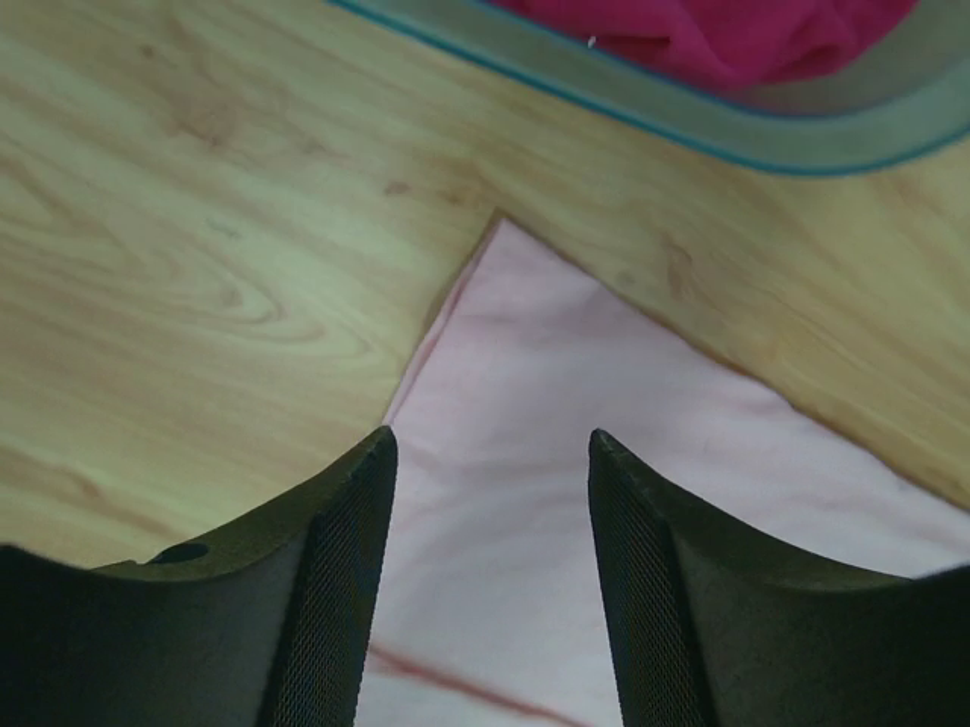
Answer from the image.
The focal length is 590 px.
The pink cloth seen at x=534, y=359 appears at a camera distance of 25 centimeters.
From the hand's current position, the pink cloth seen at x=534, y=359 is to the right.
